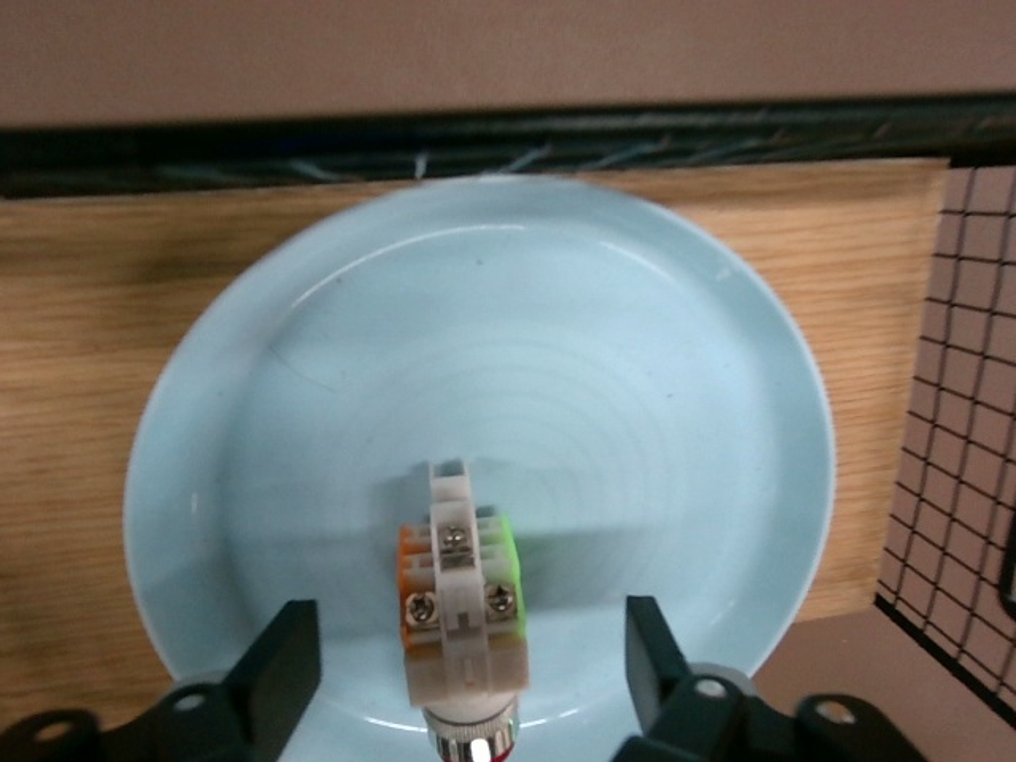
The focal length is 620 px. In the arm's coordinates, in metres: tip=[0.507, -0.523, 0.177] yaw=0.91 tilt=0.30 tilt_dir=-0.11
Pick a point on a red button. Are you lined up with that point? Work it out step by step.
Red button: at (457, 591)
Where the gripper would land: (474, 620)
Error right in the picture ≈ -0.004 m
Error up in the picture ≈ 0.021 m
Picture right, in the arm's axes = (cos(yaw), sin(yaw)) = (cos(0.91), sin(0.91)) = (0.614, 0.790)
Picture up, in the arm's axes = (-sin(yaw), cos(yaw)) = (-0.790, 0.614)
Move = error right × picture right + error up × picture up = -0.004 × (0.614, 0.790) + 0.021 × (-0.790, 0.614) = (-0.019, 0.010) m
Goal = tip + move = (0.507, -0.523) + (-0.019, 0.010) = (0.488, -0.513) m
Distance to move = √((-0.019)² + 0.010²) = 0.021 m
Lined up (within 0.02 m)? 0.021 ≥ 0.02, so no
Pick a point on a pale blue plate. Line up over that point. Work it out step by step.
Pale blue plate: at (477, 351)
Where the gripper would land: (474, 620)
Error right in the picture ≈ 0.006 m
Error up in the picture ≈ 0.067 m
Picture right, in the arm's axes = (cos(yaw), sin(yaw)) = (cos(0.91), sin(0.91)) = (0.614, 0.790)
Picture up, in the arm's axes = (-sin(yaw), cos(yaw)) = (-0.790, 0.614)
Move = error right × picture right + error up × picture up = 0.006 × (0.614, 0.790) + 0.067 × (-0.790, 0.614) = (-0.049, 0.046) m
Goal = tip + move = (0.507, -0.523) + (-0.049, 0.046) = (0.458, -0.477) m
Distance to move = √((-0.049)² + 0.046²) = 0.067 m
Lined up before moving (within 0.02 m)? 0.067 ≥ 0.02, so no
